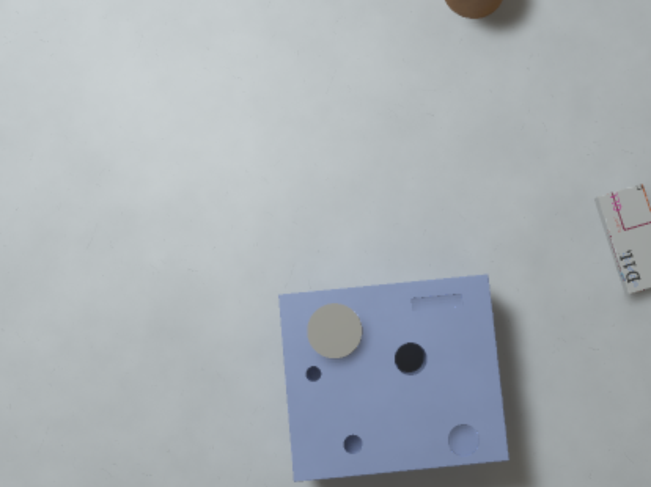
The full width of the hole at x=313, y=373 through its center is 0.012 m.
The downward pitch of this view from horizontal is 81 deg.
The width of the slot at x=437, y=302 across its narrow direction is 0.010 m.
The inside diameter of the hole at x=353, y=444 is 0.015 m.
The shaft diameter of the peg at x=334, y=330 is 0.042 m.
